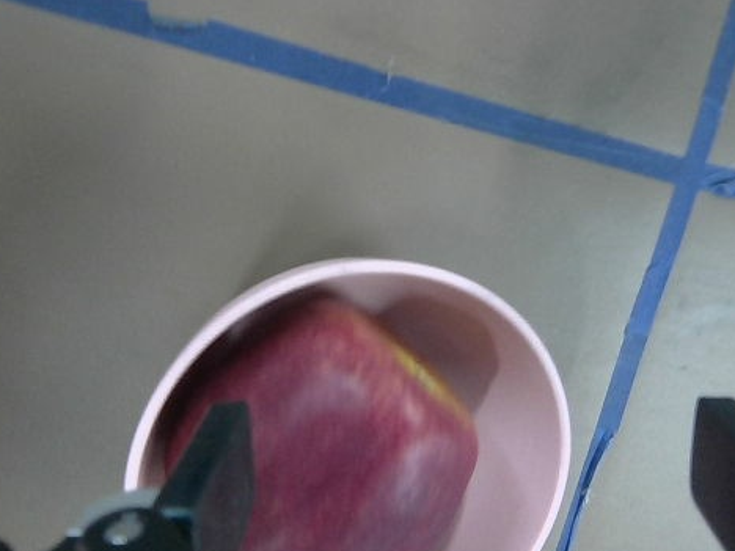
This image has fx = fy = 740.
What is the Euclidean distance between the surface at (346,536) and the surface at (550,102)?
Answer: My estimate is 0.15 m.
I want to know how far the surface at (346,536) is from the camera.
Answer: I'd say 0.21 m.
If I'm looking through this camera, how far away is the surface at (550,102)?
Answer: It's 0.24 m away.
What's the camera's distance to the surface at (498,239)?
Answer: The depth is 0.25 m.
I'd like to know the distance between the surface at (498,239) and the surface at (41,198).
Answer: roughly 0.14 m
How long would a straight line from the surface at (451,245) to the surface at (142,262) be?
Answer: About 0.10 m.
From the viewpoint of this shot, is the surface at (76,474) under 0.1 m away? Write 1 for yes and 0 for no.
Answer: 0
Tell me how far into the scene the surface at (142,262) sits, measured from the camera.
Answer: Roughly 0.23 m.
